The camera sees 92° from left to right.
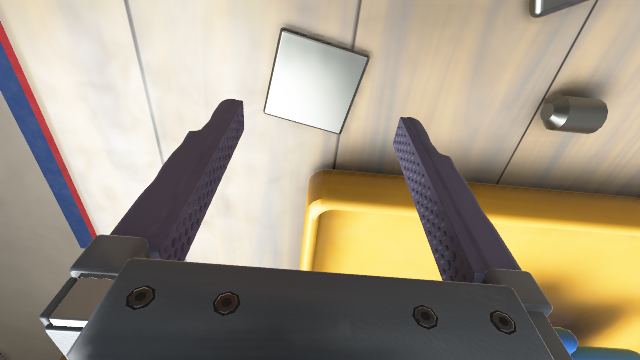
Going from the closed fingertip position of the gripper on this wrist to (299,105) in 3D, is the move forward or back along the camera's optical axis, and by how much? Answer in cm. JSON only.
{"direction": "forward", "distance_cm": 5.4}

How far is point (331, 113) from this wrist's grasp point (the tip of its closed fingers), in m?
0.06

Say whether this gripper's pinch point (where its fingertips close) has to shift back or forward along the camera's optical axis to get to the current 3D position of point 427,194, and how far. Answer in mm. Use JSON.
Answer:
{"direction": "back", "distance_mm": 48}

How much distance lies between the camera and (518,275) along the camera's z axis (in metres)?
0.08

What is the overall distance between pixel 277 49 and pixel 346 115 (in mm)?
64

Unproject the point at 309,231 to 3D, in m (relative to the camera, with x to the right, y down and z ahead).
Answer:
(-0.008, 0.039, 0.236)

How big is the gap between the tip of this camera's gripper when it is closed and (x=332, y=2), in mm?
79

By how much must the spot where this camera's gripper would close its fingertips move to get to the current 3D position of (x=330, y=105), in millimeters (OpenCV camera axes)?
(7, -22, 54)

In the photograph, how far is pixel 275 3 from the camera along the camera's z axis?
18.7cm

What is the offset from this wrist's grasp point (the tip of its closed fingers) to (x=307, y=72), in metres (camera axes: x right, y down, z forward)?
(-0.009, -0.041, 0.040)

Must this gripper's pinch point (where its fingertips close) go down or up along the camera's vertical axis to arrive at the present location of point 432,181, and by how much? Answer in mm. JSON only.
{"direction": "down", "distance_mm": 31}

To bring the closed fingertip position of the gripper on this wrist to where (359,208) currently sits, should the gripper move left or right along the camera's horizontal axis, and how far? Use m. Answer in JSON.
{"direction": "right", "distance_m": 0.028}

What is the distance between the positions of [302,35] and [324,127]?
0.06m

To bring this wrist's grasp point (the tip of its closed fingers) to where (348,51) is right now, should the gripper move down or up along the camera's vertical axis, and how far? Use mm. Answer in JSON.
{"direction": "up", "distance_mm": 52}

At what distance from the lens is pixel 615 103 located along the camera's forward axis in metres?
0.22

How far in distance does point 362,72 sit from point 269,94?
0.213 ft

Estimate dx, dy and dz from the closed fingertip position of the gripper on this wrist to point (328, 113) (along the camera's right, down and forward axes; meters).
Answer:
(0.006, -0.017, 0.057)

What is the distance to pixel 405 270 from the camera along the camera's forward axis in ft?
1.06

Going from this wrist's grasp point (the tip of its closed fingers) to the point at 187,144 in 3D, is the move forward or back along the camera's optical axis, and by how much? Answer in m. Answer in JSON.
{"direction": "back", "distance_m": 0.048}

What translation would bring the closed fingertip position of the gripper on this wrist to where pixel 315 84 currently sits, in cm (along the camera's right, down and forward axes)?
(-0.4, -3.4, 4.5)
